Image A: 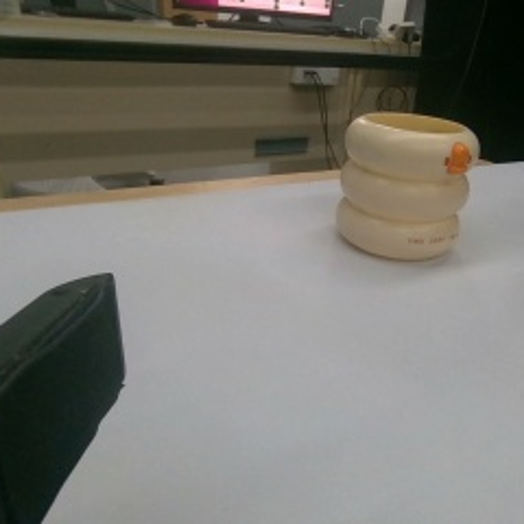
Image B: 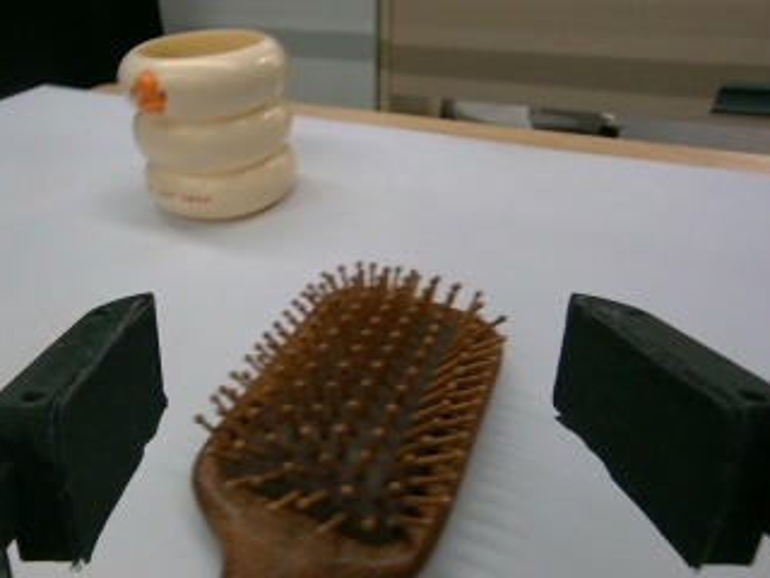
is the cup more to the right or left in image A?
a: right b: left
a: right
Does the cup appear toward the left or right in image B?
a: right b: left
b: left
